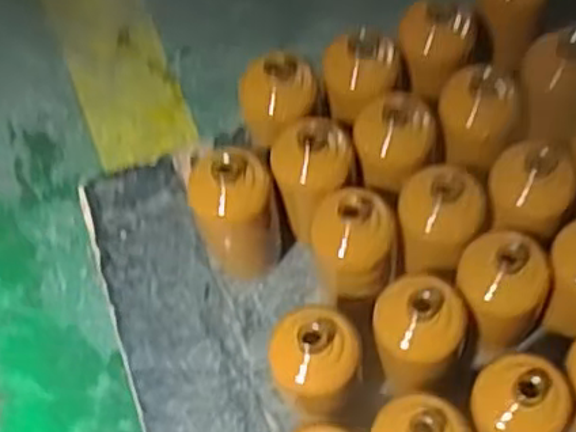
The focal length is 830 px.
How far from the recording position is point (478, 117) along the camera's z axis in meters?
0.813

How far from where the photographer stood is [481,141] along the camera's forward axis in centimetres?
82.2

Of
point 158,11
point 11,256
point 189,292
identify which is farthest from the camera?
point 158,11

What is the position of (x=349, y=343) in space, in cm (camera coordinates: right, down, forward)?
(5.4, 11.0, 71.9)

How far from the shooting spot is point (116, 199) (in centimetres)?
97.6

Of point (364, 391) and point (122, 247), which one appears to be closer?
point (364, 391)

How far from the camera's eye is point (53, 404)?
3.268 ft

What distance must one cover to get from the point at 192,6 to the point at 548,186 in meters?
0.647

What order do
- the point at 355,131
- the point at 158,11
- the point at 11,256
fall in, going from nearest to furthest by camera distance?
1. the point at 355,131
2. the point at 11,256
3. the point at 158,11

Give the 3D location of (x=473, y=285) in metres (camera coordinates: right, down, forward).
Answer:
(0.169, 0.064, 0.750)

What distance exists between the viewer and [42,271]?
107.1 centimetres

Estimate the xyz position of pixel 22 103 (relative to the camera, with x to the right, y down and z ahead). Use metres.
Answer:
(-0.364, -0.154, 1.175)

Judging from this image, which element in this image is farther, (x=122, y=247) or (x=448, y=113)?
(x=122, y=247)

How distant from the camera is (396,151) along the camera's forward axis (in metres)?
0.813

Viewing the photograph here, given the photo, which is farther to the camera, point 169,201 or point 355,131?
point 169,201

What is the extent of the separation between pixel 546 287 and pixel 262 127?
13.05 inches

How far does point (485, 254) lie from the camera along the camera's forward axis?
742 mm

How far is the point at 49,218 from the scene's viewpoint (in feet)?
3.609

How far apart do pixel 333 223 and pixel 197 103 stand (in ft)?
1.473

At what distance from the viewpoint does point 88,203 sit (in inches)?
38.38

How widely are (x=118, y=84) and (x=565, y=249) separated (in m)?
0.678

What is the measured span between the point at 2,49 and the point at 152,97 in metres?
0.236

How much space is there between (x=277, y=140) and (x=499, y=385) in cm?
30.8
